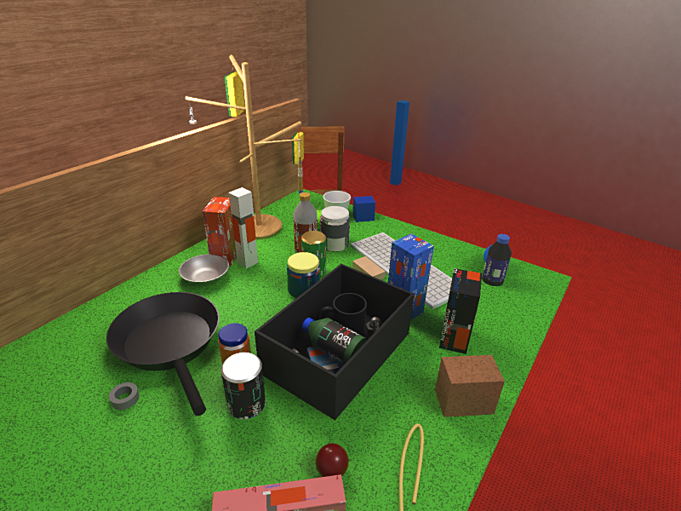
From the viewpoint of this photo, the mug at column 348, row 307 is 105.7 cm away.
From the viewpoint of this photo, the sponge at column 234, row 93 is 129.2 cm away.
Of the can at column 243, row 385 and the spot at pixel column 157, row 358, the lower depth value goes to the can at column 243, row 385.
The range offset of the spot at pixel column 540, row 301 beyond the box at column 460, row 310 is 22.7 cm.
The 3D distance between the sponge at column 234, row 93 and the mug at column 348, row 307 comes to 70.8 cm.
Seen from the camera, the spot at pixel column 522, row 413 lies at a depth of 197.2 cm.
